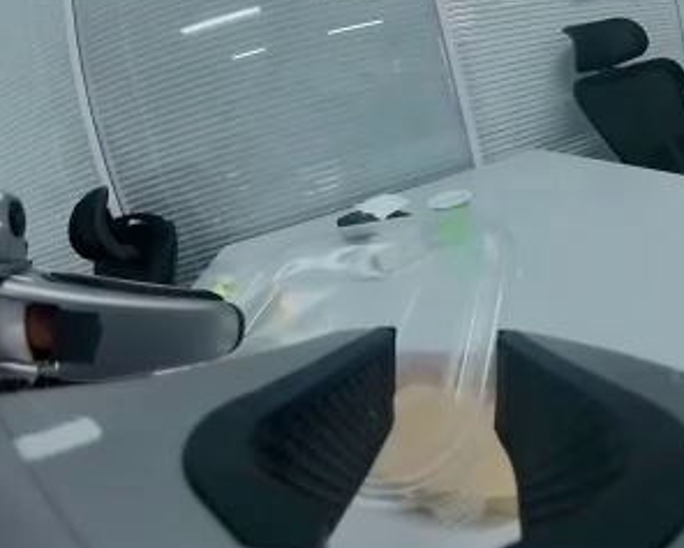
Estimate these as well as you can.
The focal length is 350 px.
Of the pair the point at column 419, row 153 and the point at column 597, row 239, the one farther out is the point at column 419, row 153.
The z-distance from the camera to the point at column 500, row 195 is 68.4 centimeters.
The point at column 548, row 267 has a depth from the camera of 40.3 centimeters.
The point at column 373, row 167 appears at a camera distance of 97.6 centimeters.
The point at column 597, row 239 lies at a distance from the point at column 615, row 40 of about 84.2 centimeters.
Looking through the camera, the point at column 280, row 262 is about 78.5 centimeters away.
